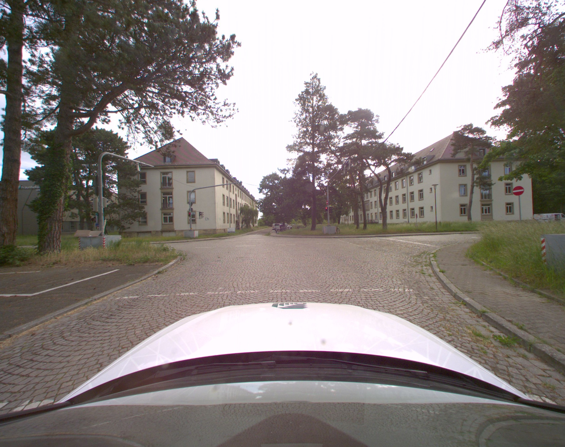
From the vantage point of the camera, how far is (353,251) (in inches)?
441

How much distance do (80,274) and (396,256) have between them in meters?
12.0

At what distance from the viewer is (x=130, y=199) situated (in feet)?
111

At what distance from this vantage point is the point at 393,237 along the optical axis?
68.7 ft

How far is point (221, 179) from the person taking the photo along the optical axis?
1601 inches

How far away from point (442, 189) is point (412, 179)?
29.0 feet

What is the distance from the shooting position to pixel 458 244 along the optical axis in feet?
42.1

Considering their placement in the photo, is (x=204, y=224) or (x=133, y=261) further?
(x=204, y=224)

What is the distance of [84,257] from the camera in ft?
31.4

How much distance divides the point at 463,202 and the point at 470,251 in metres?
38.3

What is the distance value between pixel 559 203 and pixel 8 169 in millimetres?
96118

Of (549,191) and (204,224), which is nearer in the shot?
(204,224)

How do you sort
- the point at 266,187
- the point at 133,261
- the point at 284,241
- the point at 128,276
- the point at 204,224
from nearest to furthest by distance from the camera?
the point at 128,276, the point at 133,261, the point at 284,241, the point at 204,224, the point at 266,187

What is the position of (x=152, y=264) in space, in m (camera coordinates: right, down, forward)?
(-5.32, 1.66, 8.39)

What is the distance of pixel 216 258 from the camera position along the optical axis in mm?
10041

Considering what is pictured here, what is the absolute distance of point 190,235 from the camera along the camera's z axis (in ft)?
87.8

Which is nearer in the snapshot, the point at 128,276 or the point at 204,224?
the point at 128,276

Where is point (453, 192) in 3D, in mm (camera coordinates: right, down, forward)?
(29694, -5229, 37698)

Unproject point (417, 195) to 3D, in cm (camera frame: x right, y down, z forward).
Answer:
(2753, -558, 4453)

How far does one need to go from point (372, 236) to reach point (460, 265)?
51.0 feet

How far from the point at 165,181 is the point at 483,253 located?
134 feet

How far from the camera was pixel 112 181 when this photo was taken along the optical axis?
99.6ft

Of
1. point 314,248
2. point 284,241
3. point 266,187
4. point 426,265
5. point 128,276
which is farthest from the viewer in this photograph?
point 266,187
